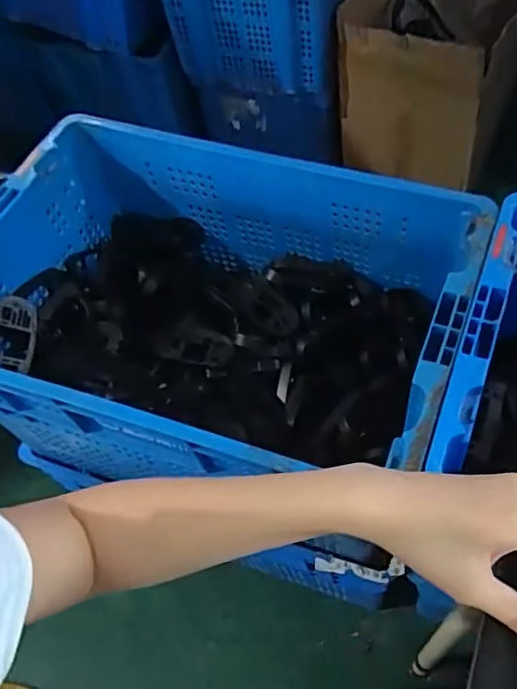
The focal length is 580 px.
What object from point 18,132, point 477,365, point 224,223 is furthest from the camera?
point 18,132

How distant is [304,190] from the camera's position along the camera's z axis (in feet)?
2.514

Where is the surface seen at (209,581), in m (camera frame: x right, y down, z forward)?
(-0.084, 0.428, 1.015)

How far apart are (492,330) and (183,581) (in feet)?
2.400

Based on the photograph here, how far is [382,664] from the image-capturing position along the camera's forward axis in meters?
0.900

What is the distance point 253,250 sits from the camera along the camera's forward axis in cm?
90.4

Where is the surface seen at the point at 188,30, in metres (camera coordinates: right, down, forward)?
(-0.138, -0.679, 1.433)

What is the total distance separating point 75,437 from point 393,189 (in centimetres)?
47.1

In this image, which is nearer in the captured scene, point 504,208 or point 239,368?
point 504,208

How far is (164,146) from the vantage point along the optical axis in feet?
2.709

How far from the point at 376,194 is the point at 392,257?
0.102 metres

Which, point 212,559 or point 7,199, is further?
point 7,199

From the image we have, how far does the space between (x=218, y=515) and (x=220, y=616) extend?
768 mm

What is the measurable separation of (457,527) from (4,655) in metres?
0.214

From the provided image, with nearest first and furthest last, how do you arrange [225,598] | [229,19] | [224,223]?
1. [224,223]
2. [225,598]
3. [229,19]

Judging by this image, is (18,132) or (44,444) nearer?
(44,444)

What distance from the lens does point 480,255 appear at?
62.6 cm

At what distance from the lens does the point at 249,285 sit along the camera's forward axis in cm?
89.8

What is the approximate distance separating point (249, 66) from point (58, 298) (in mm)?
882

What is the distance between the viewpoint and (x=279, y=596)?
1.005m

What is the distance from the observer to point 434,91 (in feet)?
4.389

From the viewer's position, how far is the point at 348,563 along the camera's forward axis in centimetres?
72.3

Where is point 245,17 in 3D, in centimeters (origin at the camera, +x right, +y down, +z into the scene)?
(-1.2, -67.0, 133.9)
